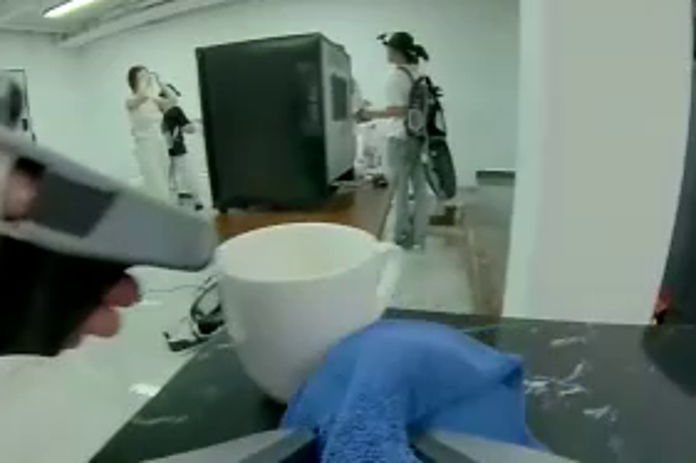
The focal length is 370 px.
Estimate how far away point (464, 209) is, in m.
3.121
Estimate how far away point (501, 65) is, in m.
3.785
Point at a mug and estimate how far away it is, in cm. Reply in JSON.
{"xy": [293, 288], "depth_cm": 14.8}
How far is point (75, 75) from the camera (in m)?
4.238
